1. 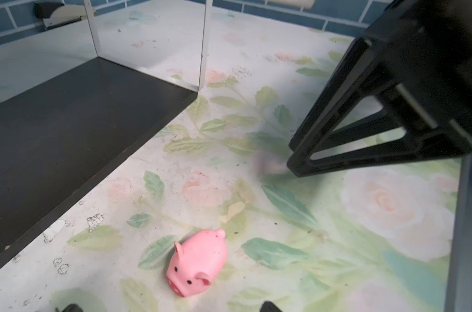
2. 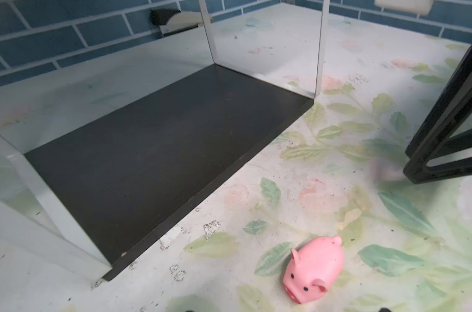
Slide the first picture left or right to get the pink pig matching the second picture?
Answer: right
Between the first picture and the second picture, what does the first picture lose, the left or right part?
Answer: left
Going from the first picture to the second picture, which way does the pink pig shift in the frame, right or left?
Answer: right
